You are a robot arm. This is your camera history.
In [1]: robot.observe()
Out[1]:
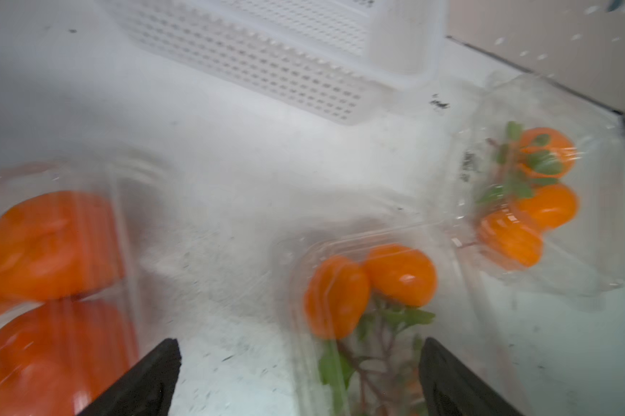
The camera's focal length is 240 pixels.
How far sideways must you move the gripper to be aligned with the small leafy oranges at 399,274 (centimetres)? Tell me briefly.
From here, 8.1 centimeters to the right.
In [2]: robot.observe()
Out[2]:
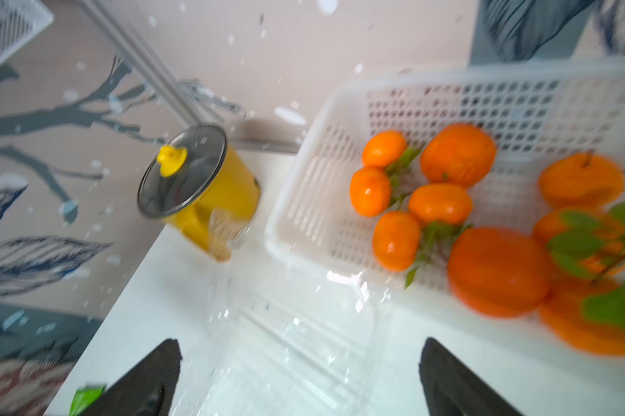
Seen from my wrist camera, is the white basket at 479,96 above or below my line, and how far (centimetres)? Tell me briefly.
The white basket at 479,96 is 7.6 centimeters up.
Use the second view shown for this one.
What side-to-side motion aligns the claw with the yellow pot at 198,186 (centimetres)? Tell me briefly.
14.3 centimeters to the left or so.
